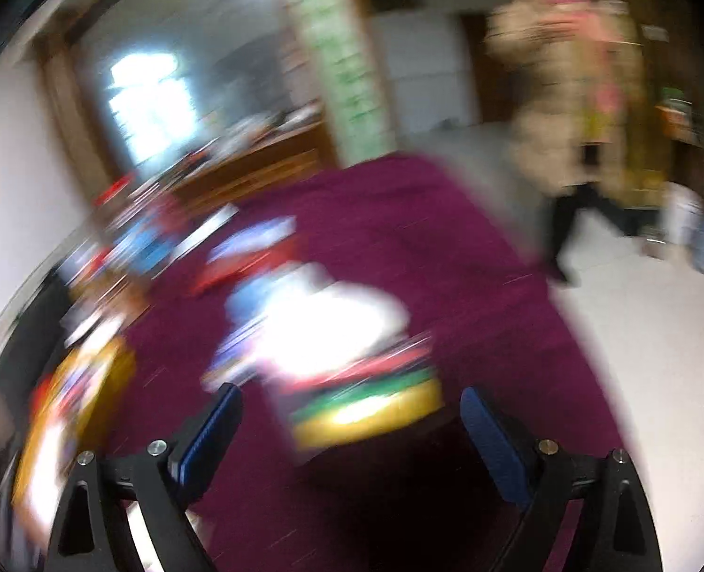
- the spot at column 186, row 257 z distance from camera: 21.4 in
- the spot at column 259, row 398 depth: 9.1 in
- farther one between the spot at column 237, row 90 and the spot at column 337, row 224: the spot at column 237, row 90
- the spot at column 328, row 88 camera depth: 41.7 in
